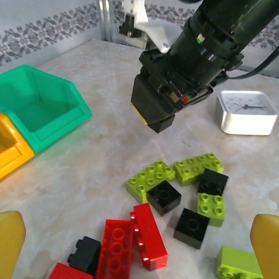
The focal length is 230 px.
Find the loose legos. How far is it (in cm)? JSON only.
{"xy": [150, 179], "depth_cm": 30.6}
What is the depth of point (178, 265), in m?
0.25
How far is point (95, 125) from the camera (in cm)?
43.0
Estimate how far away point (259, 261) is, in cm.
8.9
